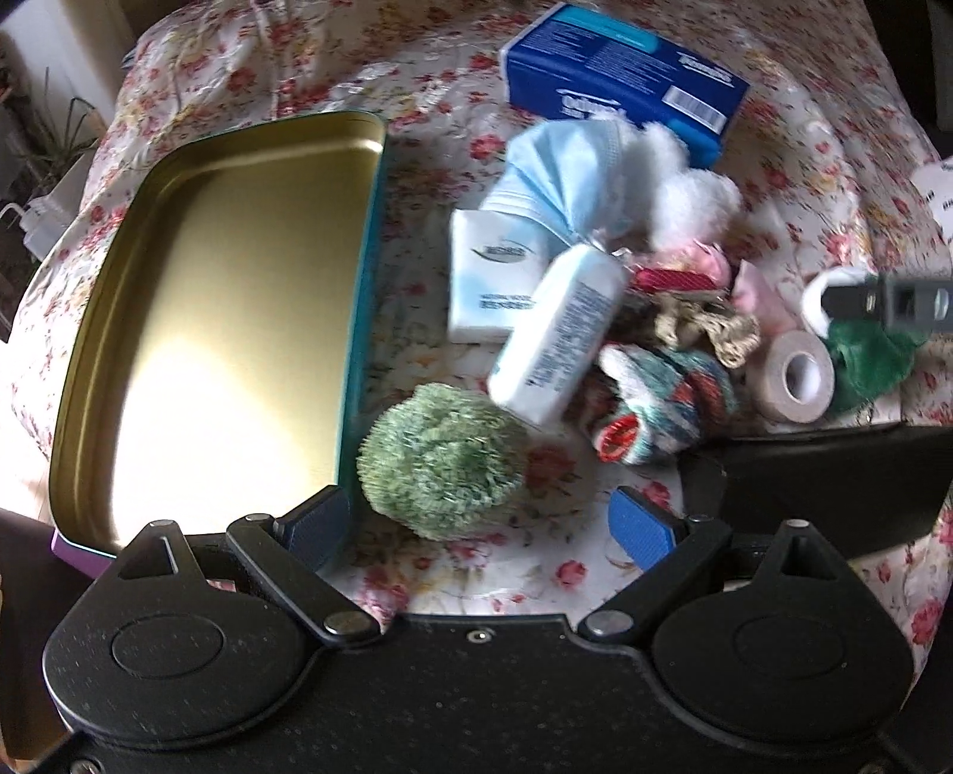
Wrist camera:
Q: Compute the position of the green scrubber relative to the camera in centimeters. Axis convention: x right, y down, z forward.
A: (-1.3, 2.6, 15.8)
